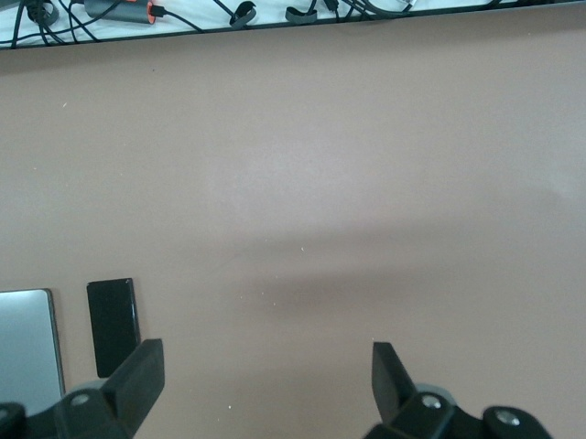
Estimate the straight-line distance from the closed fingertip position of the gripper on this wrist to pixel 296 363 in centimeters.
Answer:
43.0

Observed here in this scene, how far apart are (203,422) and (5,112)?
586mm

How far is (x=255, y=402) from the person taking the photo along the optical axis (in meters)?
0.565

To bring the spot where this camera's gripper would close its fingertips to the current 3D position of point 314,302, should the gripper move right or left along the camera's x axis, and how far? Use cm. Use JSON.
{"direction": "right", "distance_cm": 4.1}

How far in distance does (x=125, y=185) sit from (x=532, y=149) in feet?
2.065

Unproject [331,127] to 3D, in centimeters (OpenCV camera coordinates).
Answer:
(5.6, -14.3, 54.1)

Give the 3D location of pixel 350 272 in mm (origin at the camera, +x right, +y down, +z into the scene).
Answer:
(85, 80, 551)

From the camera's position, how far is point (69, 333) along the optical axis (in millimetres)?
569

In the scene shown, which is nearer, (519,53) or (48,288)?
(519,53)

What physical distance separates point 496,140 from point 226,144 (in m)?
0.412

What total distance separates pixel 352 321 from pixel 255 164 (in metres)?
0.288

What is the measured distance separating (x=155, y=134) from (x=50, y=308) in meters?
0.326

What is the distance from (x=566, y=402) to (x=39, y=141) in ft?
3.037

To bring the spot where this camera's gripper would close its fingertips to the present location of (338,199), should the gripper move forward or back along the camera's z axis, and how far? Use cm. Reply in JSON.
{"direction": "forward", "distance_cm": 38.2}

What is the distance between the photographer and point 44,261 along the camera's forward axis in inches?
22.22

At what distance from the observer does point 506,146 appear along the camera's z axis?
21.06 inches

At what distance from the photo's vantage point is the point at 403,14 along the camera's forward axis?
1.715ft

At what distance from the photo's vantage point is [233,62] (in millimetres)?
539

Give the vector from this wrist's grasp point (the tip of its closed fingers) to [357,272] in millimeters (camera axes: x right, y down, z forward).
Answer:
(107, 20, 387)

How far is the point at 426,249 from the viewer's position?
0.546m

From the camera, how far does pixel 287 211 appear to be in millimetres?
549

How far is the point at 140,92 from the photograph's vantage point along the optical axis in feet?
1.790

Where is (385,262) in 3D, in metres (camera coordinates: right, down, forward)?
(0.140, 0.065, 0.549)
